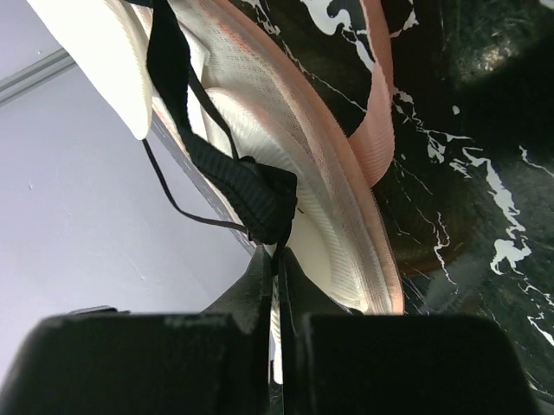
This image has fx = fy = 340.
The point at [448, 101] is how far from the camera? Answer: 0.093 metres.
Identify whichever of the point at [448, 35] and the point at [279, 254] lies farther from the camera. Answer: The point at [279, 254].
how far the point at [117, 196] from the point at [68, 167] Answer: 0.122 metres.
Estimate depth: the point at [68, 167]. Answer: 0.737 metres.
Compute the norm of the vector from the point at [347, 206] to the point at [279, 254]. Answer: 0.033 metres.
